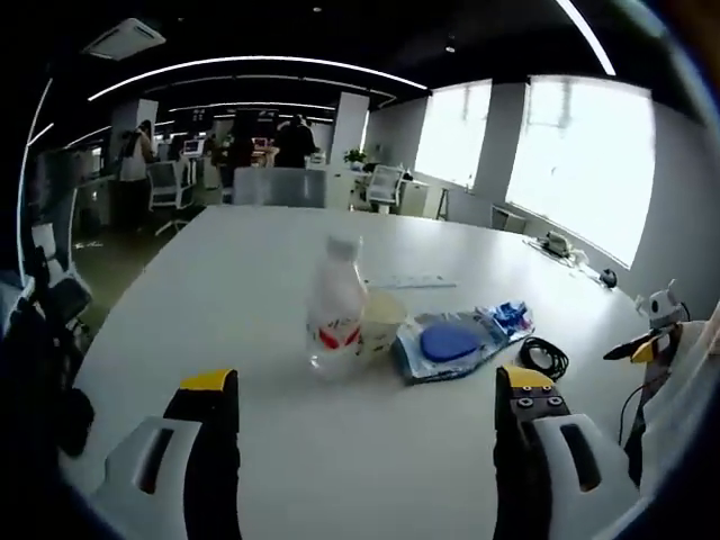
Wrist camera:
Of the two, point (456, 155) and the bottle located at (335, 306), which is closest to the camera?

Should be the bottle located at (335, 306).

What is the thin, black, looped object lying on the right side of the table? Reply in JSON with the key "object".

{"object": "coiled cable"}

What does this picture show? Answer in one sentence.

It shows a wide-angle view from a gripper facing a white office table with a few small items on it, and people and desks in the background.

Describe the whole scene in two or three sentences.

A large white table fills the middle of an office, with a few items on it, including a bottle, a cup, a blue and silver packet and a coiled black cable. The two jaws of a gripper with yellow tips reach in from the bottom of the view. Behind the table are office chairs, desks and a few people, with bright windows on the right and strip lights on a dark ceiling.

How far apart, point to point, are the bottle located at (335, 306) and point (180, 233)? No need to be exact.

Somewhere around 0.6 meters.

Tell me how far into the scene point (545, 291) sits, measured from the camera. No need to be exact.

Around 0.6 meters.

